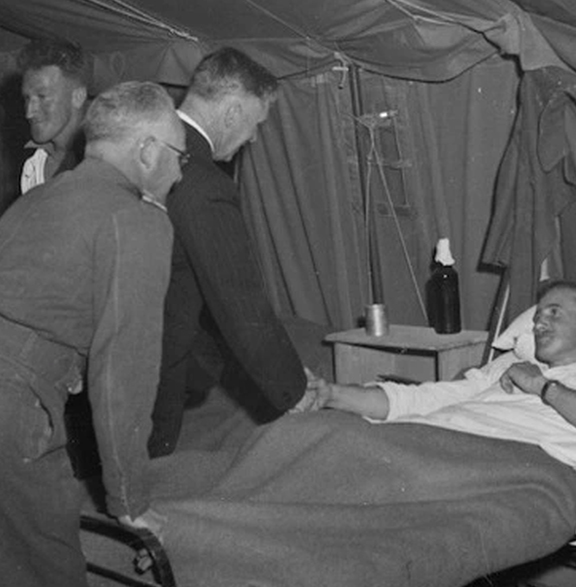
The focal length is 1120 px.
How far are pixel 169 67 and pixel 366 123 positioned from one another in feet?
3.68

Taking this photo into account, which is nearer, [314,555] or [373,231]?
[314,555]

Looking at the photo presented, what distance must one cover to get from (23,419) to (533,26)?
2.72m

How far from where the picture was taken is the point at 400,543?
2.89m

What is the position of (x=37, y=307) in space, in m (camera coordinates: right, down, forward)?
(-0.58, 0.03, 2.65)

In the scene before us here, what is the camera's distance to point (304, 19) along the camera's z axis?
17.4 feet

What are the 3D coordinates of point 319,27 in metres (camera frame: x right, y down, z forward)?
(0.15, -1.27, 5.32)

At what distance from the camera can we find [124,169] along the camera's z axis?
9.41 ft

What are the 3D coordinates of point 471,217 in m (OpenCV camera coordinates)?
(0.91, -0.38, 5.49)

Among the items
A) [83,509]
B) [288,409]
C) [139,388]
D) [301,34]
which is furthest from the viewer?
[301,34]

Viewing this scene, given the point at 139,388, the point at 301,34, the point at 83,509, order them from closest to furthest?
the point at 139,388 → the point at 83,509 → the point at 301,34

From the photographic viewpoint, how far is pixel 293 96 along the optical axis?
6175mm

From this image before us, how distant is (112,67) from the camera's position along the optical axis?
20.7 feet

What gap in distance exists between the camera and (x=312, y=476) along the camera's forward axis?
10.7ft

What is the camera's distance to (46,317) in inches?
105

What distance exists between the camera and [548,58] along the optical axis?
4396 mm

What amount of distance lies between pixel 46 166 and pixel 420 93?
2.02m

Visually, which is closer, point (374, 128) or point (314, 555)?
point (314, 555)

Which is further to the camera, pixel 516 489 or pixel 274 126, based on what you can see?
pixel 274 126

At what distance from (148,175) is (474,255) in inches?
115

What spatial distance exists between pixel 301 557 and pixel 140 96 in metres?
1.22

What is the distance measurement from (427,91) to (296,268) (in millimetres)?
1381

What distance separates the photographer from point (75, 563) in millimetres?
2761
